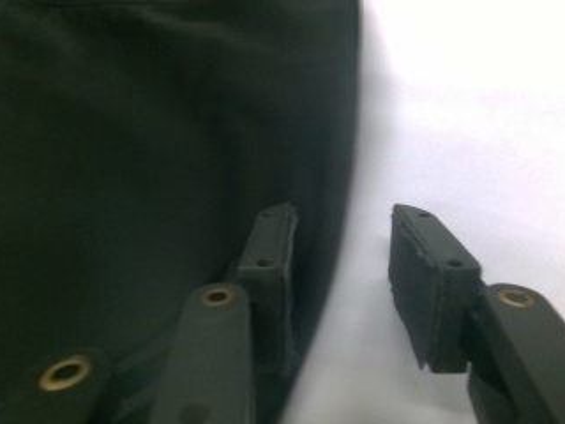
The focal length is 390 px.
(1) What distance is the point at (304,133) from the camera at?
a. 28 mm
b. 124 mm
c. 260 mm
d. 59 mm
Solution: b
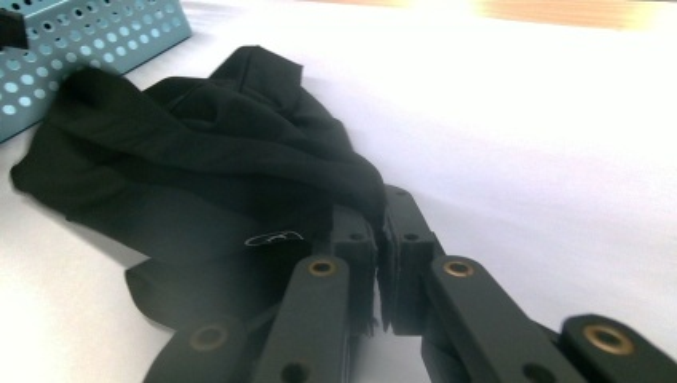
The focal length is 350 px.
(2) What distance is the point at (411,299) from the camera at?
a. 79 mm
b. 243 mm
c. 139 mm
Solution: a
